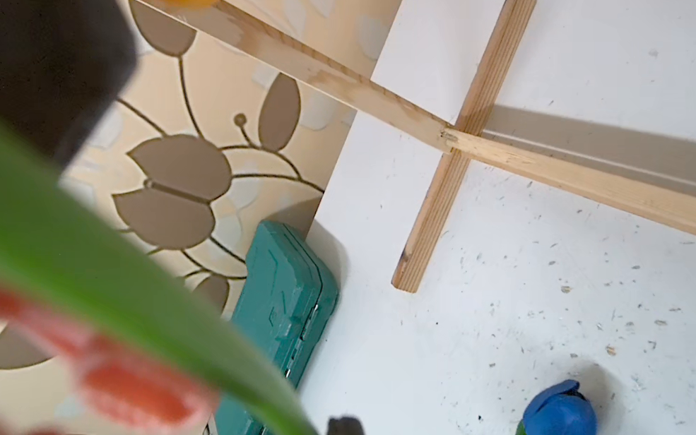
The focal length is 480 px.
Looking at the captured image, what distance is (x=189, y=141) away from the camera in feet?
1.982

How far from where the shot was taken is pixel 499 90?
430 millimetres

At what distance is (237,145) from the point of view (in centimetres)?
63.5

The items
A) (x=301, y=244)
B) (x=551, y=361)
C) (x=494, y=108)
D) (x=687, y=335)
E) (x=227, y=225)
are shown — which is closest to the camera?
(x=687, y=335)

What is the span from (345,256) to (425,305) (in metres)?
0.151

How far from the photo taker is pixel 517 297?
36.5cm

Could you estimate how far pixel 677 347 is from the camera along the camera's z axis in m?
0.276

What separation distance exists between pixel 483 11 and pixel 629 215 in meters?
0.256

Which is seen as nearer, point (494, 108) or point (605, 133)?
point (605, 133)

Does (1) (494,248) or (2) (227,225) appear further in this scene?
(2) (227,225)

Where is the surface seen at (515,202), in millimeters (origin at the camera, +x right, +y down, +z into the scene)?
(131, -12, 387)

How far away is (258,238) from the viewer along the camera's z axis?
2.160 ft

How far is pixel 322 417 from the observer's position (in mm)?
525

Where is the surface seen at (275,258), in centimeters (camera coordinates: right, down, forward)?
(-9.2, 4.6, 59.8)

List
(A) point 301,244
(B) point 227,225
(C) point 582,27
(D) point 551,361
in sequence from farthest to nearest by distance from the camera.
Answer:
(B) point 227,225 > (A) point 301,244 > (C) point 582,27 > (D) point 551,361

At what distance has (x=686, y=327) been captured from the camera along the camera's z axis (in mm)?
275

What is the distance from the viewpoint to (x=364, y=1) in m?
0.642

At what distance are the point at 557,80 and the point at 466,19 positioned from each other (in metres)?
0.151

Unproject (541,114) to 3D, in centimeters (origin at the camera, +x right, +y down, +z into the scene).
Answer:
(15.2, -7.8, 38.7)

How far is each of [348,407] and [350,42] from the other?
43.8cm

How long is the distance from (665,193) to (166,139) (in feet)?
1.718

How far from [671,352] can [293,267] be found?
369 millimetres

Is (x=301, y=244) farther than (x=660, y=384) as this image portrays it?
Yes
